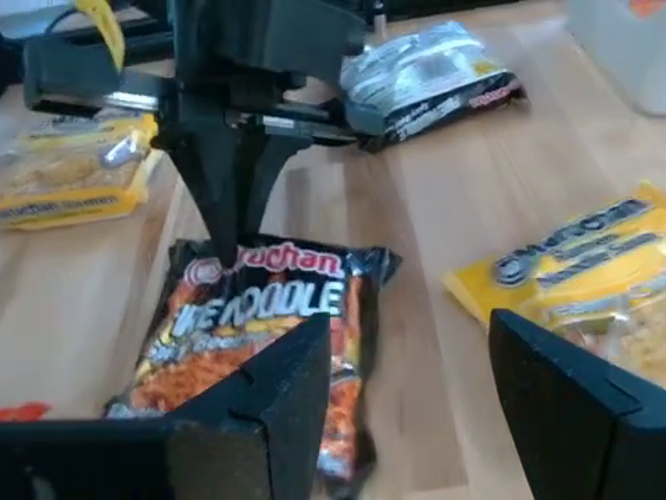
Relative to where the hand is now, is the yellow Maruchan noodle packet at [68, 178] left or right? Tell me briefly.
Left.
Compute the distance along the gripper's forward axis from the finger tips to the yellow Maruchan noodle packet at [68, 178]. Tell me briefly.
Close to 0.220 metres.
